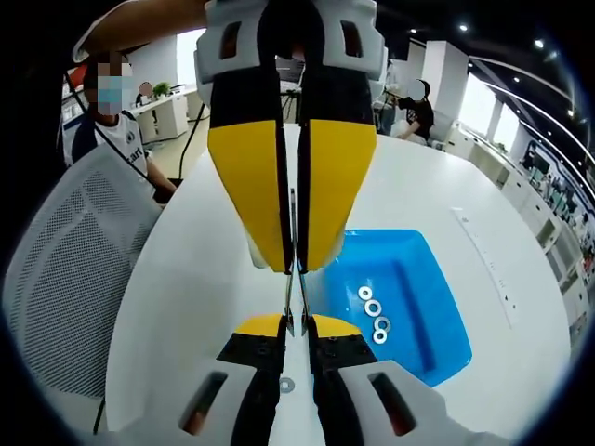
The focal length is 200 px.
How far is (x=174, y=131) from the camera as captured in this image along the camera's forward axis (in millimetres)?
2463

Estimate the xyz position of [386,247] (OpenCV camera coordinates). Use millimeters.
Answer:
(102, 25, 215)

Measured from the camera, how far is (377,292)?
0.201 metres

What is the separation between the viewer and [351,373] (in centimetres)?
5.1

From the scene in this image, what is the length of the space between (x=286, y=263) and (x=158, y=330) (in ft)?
0.630

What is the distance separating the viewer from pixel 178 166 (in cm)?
184.0

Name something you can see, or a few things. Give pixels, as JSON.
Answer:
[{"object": "thin metal tweezers", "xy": [288, 301]}]

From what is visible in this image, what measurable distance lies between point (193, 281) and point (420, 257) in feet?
0.860

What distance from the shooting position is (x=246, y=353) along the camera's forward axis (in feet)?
0.208

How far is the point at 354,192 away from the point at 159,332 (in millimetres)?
220

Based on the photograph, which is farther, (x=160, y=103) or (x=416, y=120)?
(x=160, y=103)

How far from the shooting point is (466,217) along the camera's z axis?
0.329m

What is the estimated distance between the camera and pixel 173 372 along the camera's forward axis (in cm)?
11.8

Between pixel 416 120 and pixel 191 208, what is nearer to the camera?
pixel 191 208

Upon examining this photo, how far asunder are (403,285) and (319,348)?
0.181 meters

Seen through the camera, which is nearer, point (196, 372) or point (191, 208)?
point (196, 372)

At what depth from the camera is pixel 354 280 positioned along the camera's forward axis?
0.692 feet

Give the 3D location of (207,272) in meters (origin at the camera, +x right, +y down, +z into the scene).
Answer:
(-0.106, 0.053, 0.205)
